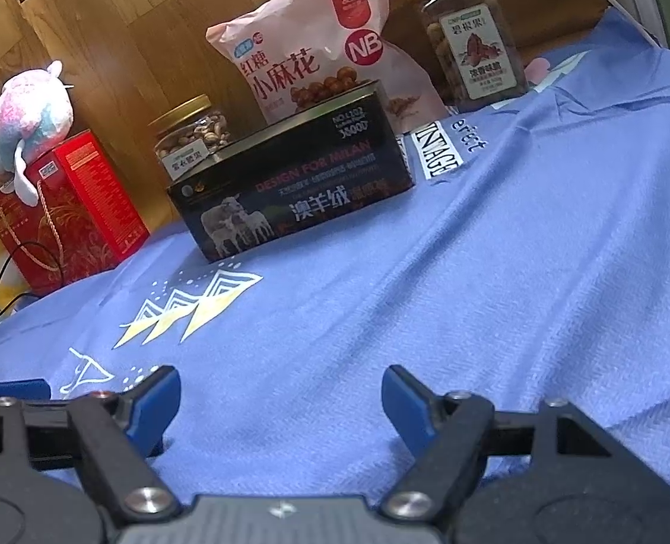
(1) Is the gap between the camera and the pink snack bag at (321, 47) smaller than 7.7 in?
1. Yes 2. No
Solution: 2. No
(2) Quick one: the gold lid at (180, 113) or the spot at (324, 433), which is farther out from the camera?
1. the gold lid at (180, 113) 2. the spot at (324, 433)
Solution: 1. the gold lid at (180, 113)
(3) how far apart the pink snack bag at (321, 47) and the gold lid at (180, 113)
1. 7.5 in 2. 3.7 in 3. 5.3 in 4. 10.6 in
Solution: 1. 7.5 in
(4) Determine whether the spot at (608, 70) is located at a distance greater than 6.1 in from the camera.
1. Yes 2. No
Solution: 1. Yes
